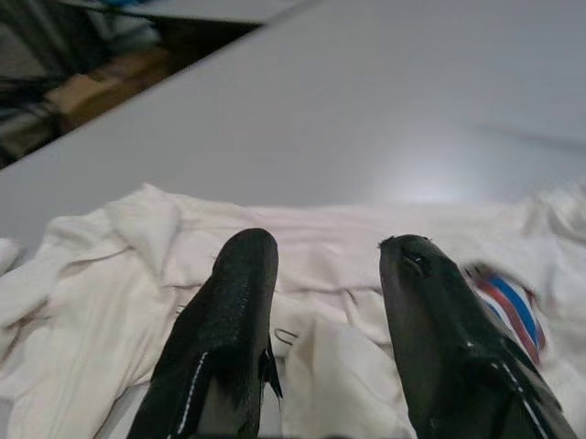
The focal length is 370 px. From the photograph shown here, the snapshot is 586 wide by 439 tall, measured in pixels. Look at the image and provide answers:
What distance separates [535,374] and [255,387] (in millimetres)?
48

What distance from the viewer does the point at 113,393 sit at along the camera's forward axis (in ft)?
0.77

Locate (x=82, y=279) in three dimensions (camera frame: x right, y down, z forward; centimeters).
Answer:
(-17.2, 4.5, 30.1)

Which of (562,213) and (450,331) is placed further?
(562,213)

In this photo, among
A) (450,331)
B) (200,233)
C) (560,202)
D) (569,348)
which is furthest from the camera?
(200,233)

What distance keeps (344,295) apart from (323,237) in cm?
5.7

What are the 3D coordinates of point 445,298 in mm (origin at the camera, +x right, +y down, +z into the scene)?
(28, 14, 68)

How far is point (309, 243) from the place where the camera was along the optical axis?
276mm

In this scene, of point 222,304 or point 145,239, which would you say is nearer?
point 222,304

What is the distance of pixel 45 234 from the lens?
381 millimetres

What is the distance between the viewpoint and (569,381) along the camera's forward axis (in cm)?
18.5

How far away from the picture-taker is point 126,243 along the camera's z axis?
32.3 centimetres

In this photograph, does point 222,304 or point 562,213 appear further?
point 562,213

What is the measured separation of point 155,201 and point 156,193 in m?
0.02

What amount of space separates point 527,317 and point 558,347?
20 mm

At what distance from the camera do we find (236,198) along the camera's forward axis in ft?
1.16

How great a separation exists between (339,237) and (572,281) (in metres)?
0.14

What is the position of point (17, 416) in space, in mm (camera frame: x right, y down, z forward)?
(-178, 124, 240)

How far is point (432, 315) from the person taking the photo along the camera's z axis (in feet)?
0.22

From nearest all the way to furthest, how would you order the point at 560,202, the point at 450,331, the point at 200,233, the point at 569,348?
the point at 450,331 → the point at 569,348 → the point at 560,202 → the point at 200,233

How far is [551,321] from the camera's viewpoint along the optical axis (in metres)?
0.20

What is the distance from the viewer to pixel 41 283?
0.31 metres

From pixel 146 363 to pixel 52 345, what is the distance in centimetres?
8.4
